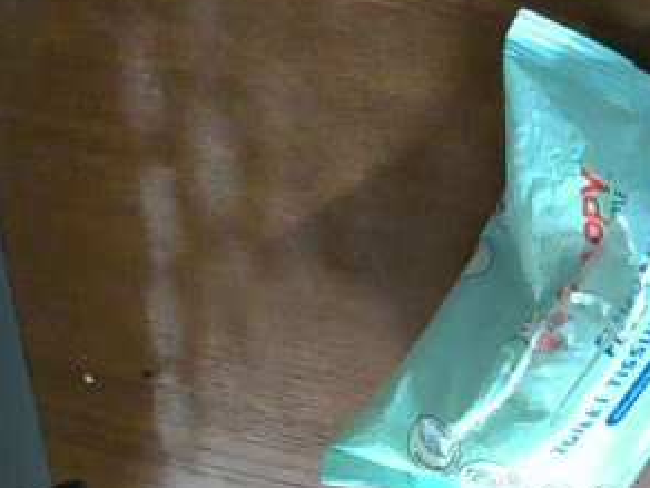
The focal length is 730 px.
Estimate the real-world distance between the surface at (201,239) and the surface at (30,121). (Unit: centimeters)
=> Just about 5.7 centimeters.
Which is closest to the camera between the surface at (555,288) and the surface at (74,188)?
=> The surface at (555,288) is the nearer one.
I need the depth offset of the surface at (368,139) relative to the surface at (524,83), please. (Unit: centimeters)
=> That's about 4.9 centimeters.
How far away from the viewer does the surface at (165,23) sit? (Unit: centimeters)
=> About 19.4 centimeters from the camera.
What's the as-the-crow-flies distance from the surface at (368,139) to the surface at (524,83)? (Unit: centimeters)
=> Estimated: 5.6 centimeters.
